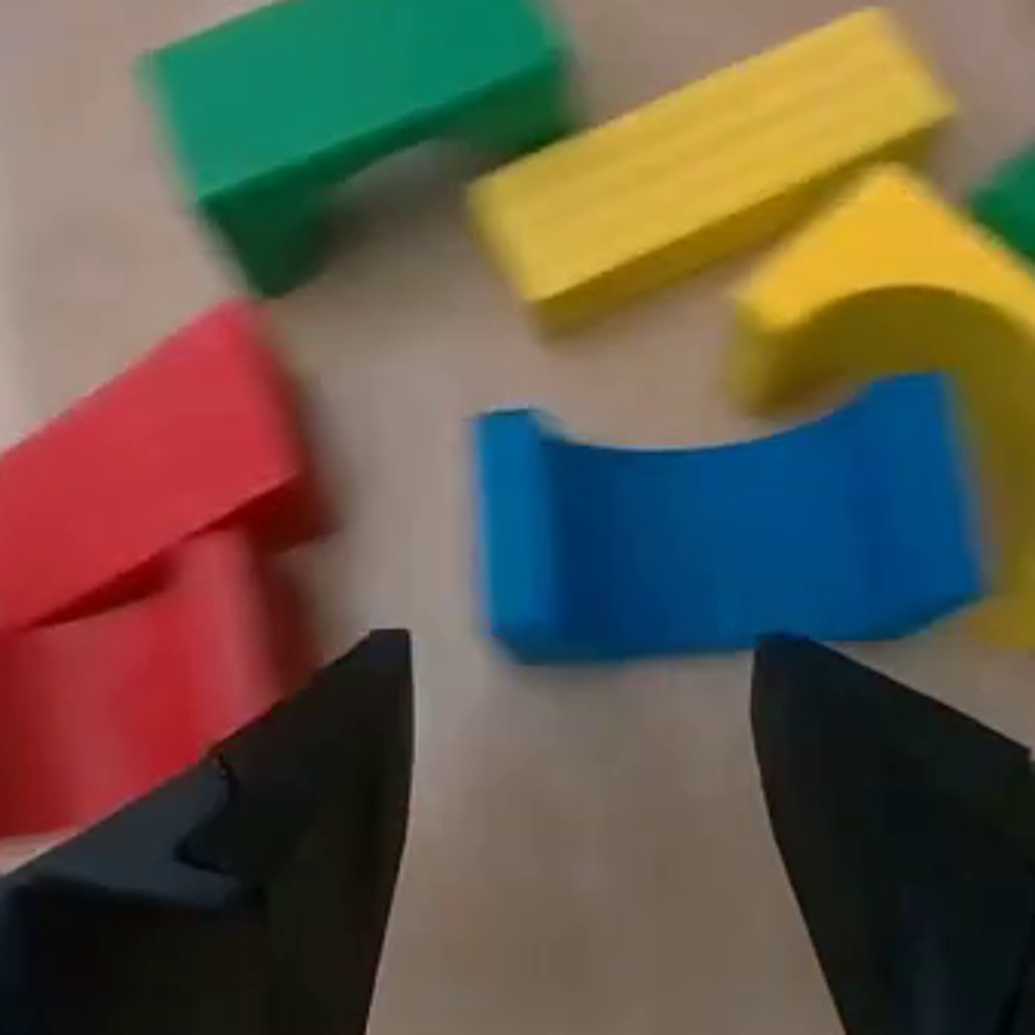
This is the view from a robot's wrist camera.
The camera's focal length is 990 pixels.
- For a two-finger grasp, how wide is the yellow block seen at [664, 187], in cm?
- 2.6cm
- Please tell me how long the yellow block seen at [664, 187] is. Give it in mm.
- 73mm
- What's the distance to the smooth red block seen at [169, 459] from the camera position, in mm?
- 141mm
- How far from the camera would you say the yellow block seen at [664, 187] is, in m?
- 0.152m
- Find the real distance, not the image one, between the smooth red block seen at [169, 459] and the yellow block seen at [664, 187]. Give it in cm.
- 8.5cm
